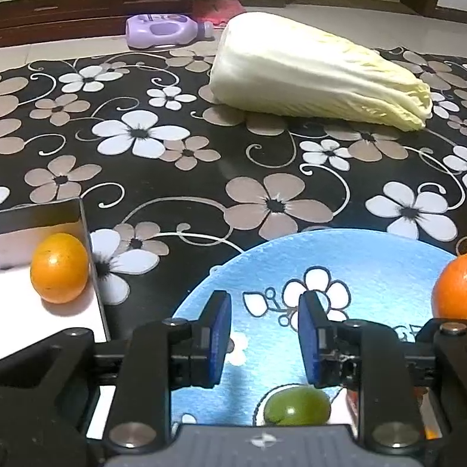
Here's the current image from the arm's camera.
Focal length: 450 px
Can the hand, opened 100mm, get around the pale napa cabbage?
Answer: Yes.
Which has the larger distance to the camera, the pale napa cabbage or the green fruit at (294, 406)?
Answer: pale napa cabbage
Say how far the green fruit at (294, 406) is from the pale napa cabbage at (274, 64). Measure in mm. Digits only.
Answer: 261
